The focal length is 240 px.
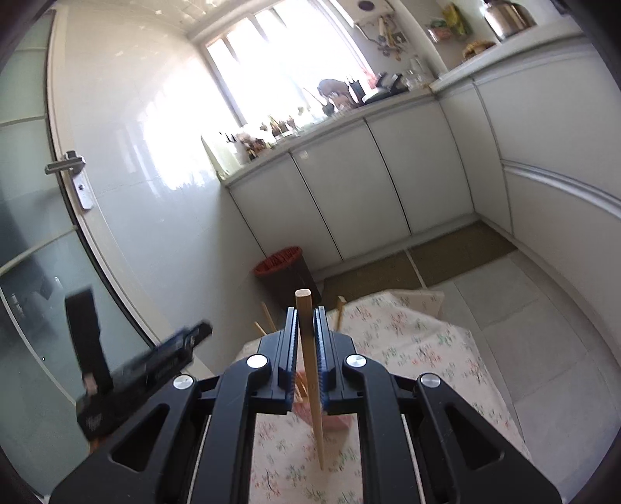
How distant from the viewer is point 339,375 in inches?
2.95

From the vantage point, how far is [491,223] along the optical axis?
92.9 cm

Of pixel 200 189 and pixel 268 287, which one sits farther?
pixel 268 287

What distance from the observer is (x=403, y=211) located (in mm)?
1131

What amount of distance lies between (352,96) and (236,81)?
959 mm

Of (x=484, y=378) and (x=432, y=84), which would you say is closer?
(x=484, y=378)

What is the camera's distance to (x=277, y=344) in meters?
0.09

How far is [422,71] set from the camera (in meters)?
1.04

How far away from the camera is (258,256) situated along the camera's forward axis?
1.30 metres

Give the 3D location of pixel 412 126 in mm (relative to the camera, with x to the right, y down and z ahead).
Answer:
(501, -617, 931)

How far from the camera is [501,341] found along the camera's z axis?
0.50m

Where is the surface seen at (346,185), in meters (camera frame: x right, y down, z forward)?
(0.193, -0.346, 1.121)

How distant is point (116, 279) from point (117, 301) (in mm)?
49

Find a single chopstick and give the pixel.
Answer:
(311,372)

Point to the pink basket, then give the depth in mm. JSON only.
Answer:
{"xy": [338, 421], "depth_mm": 306}

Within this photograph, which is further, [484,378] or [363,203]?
[363,203]

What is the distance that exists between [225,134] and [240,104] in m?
0.46

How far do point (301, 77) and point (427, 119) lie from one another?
1067 millimetres

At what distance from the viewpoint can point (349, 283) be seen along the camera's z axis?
4.080 ft
